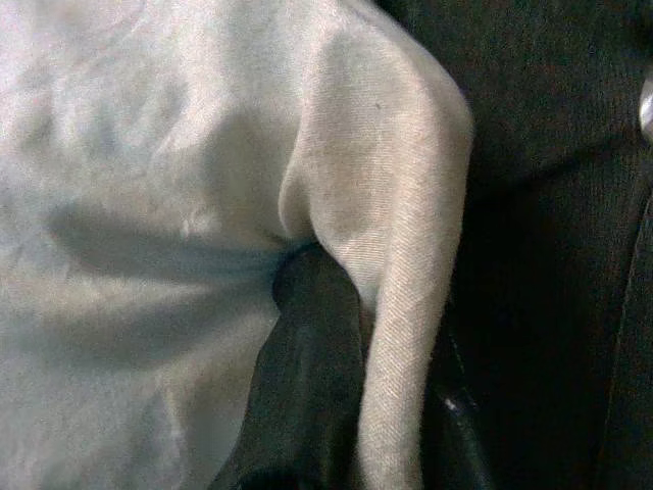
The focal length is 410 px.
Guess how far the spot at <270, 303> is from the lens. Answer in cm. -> Looks like 8.8 cm.
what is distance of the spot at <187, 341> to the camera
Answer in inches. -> The spot at <187, 341> sits about 3.4 in away.
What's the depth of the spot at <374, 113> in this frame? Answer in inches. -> Depth: 2.6 in.
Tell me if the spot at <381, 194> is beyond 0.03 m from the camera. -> Yes.
